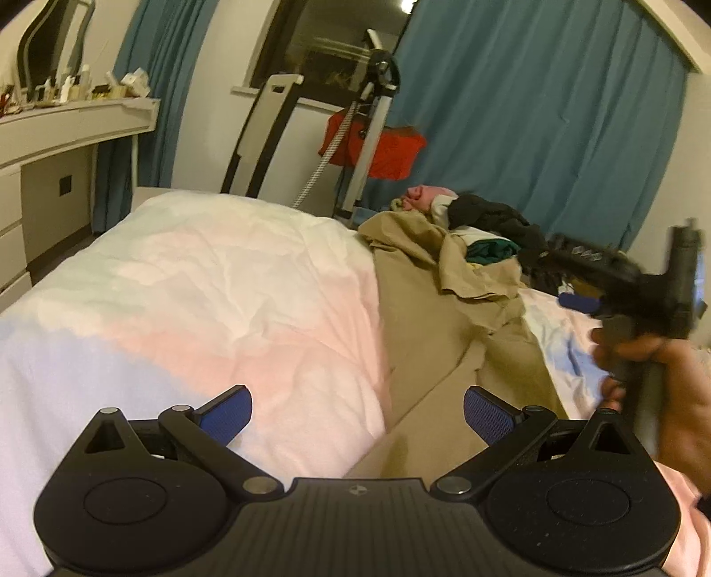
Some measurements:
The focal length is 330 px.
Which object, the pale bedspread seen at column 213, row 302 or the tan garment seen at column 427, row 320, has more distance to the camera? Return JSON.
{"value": "tan garment"}
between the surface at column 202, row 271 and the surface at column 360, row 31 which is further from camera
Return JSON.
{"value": "surface at column 360, row 31"}
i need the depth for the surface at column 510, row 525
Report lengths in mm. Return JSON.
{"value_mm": 44}
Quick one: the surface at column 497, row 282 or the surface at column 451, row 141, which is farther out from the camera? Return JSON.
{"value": "surface at column 451, row 141"}
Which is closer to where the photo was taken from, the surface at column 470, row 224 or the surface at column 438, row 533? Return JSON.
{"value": "surface at column 438, row 533"}
